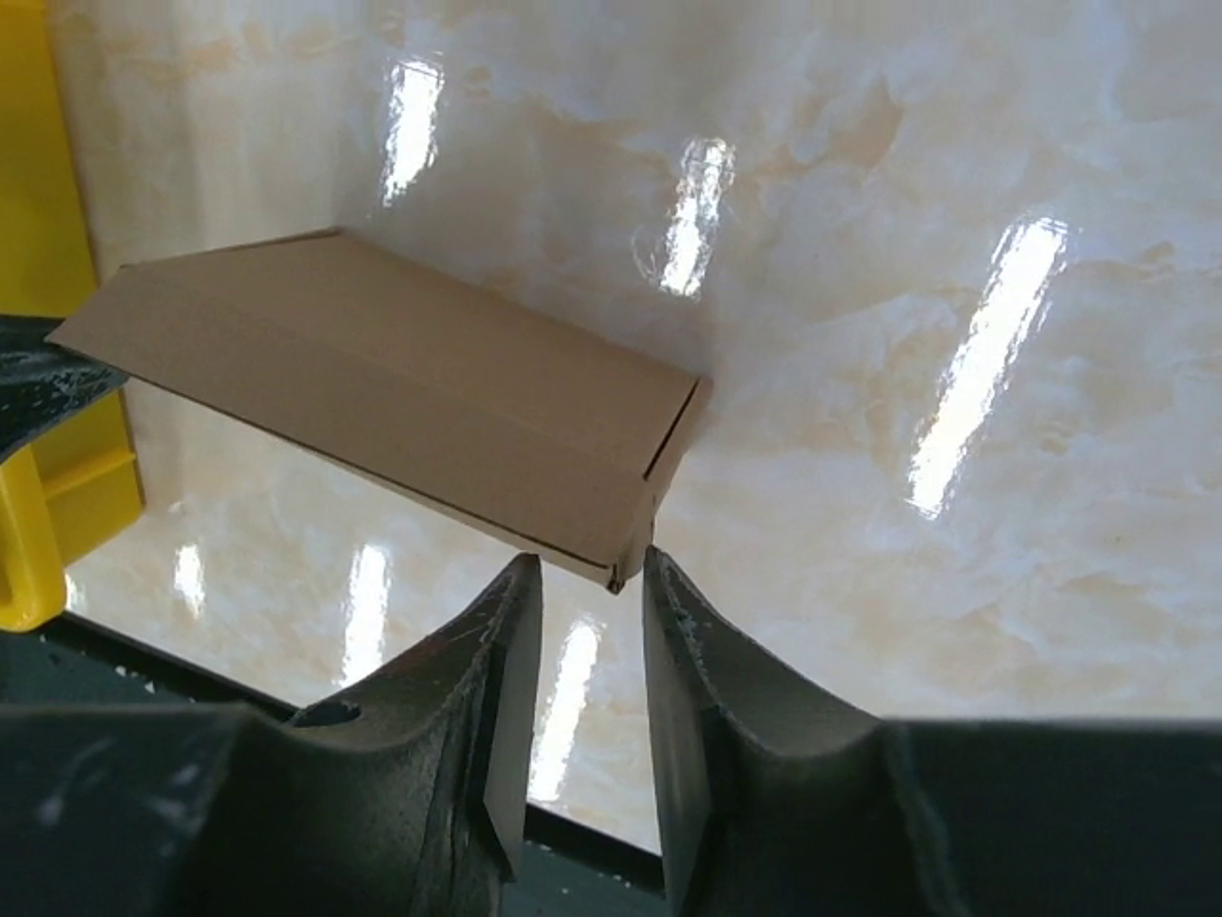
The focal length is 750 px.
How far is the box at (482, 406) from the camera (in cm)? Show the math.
True span ≈ 12.4 cm
Edges: (157, 262), (665, 488)
Span in the image = √((665 − 157)² + (488 − 262)²) = 556 px
Distance = focal length × true span / span in the image = 750 × 12.4 / 556 = 16.7 cm
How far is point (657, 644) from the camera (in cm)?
11.1
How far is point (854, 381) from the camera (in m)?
0.215
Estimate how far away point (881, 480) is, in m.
0.224
